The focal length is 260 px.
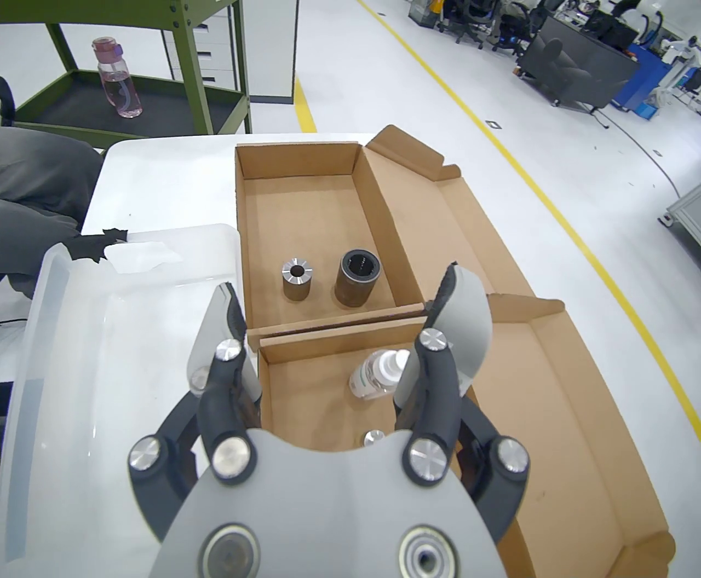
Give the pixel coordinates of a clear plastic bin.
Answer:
(109, 307)

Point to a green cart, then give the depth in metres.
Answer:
(188,80), 0.557 metres

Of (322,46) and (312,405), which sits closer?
(312,405)

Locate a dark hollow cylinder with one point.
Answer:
[359, 276]

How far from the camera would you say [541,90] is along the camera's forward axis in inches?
110.09

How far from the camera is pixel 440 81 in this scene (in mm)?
2336

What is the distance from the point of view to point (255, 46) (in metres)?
1.437

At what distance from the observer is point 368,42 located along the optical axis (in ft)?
8.293

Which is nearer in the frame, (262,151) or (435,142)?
(262,151)

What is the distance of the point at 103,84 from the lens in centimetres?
71.9

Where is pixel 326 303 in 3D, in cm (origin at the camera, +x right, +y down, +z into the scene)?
(-2.4, 3.6, 37.2)

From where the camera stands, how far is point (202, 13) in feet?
1.714

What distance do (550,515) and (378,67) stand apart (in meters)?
2.918

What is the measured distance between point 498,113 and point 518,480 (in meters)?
2.959

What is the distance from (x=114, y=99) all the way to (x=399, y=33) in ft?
11.190

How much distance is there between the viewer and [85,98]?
79.9 centimetres

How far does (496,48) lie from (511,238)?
382.3 centimetres

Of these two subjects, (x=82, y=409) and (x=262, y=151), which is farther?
(x=262, y=151)

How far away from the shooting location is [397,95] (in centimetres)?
203.0

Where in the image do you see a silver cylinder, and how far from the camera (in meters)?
[297,278], 0.329 meters

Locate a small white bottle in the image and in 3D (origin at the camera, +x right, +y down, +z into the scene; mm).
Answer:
(379, 371), at (31, 80, 225)

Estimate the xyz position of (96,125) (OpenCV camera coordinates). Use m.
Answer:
(-0.758, -0.472, 0.744)
